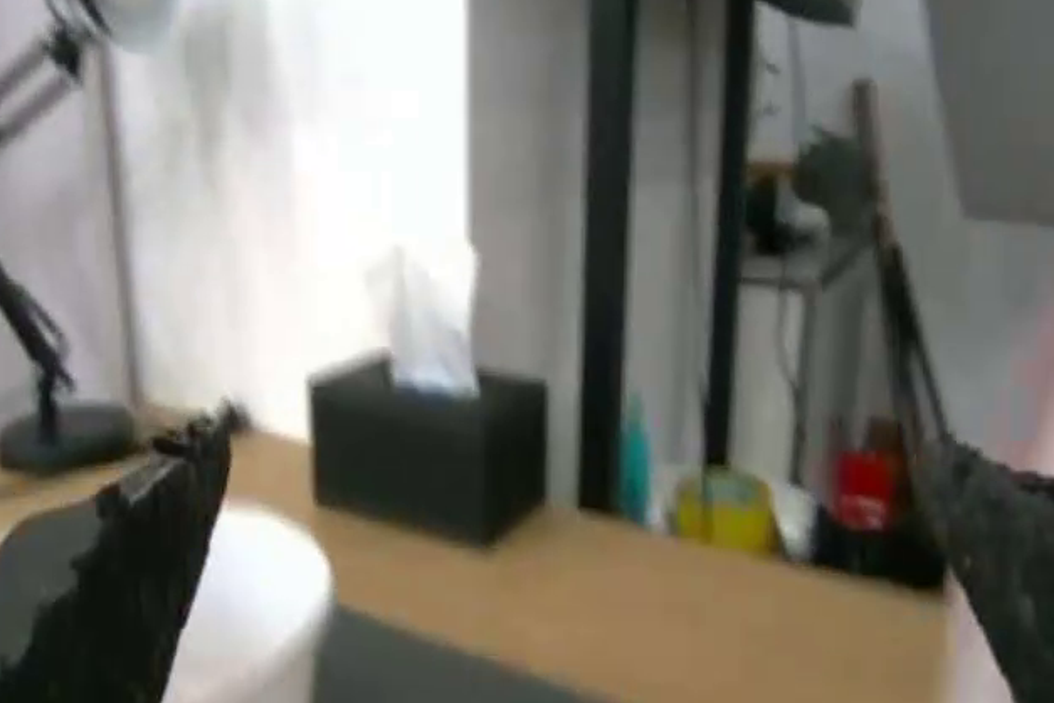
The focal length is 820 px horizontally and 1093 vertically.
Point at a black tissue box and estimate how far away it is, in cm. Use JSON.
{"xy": [424, 459], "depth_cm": 74.8}
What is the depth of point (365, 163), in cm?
86.8
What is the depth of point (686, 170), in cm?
136.7
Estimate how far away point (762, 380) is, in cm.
181.1
